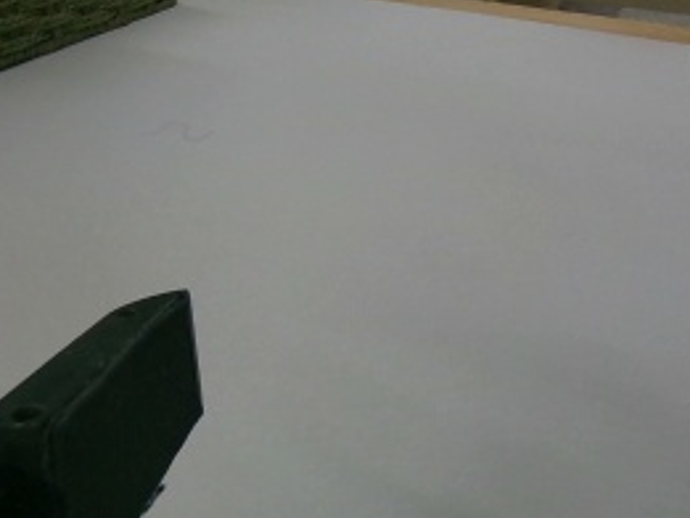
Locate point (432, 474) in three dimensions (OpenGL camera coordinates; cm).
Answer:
(2.3, -5.6, -14.7)

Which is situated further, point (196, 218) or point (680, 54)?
point (680, 54)

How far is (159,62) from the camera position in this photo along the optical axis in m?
0.394

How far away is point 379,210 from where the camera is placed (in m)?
0.239

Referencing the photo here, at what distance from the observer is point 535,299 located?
0.625 ft

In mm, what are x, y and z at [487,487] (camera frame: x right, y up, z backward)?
(37, -58, -142)

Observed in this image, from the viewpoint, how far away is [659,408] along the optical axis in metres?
0.153

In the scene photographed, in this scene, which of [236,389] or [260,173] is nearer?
[236,389]

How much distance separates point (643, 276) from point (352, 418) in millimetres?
114

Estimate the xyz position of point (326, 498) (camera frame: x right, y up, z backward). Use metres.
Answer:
(-0.004, -0.061, -0.146)

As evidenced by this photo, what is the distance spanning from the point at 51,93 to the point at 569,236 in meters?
0.318

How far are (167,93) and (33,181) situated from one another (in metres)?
0.100

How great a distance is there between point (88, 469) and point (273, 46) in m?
0.370

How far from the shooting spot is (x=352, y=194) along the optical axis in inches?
9.86

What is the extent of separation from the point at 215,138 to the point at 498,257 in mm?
165

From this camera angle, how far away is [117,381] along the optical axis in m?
0.073

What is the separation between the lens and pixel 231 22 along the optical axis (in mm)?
444

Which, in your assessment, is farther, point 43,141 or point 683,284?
point 43,141

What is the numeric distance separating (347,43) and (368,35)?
0.063 ft

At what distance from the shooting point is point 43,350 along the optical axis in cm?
19.8

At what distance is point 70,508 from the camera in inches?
2.51

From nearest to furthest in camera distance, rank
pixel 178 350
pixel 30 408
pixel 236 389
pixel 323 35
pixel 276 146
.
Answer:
pixel 30 408, pixel 178 350, pixel 236 389, pixel 276 146, pixel 323 35

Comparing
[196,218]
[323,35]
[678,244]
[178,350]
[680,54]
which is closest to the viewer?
[178,350]
